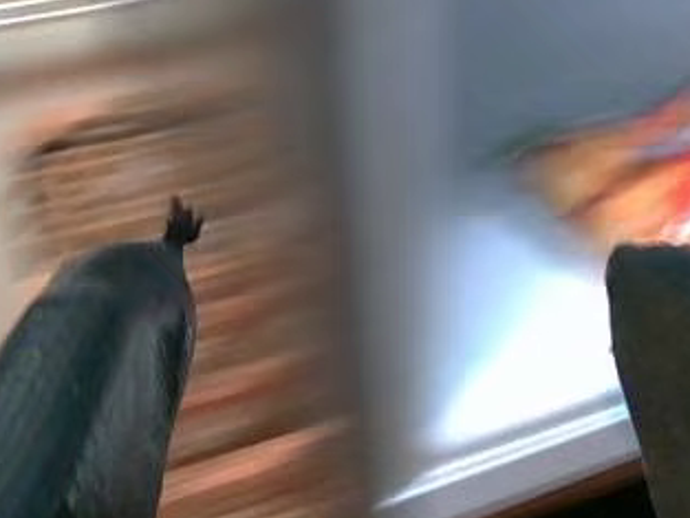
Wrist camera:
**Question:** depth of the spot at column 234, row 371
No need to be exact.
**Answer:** Roughly 14 in.

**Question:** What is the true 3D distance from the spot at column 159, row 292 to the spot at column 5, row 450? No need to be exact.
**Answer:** 1 in or so.

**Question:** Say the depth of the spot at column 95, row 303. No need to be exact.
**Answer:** 3 in or so.

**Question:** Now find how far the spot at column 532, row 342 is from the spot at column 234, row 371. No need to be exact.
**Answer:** Looks like 5 in.

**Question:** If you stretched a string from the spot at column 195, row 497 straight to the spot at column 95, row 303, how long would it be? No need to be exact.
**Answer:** Estimated: 10 in.

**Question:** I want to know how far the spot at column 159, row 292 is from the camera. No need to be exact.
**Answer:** Maybe 3 in.

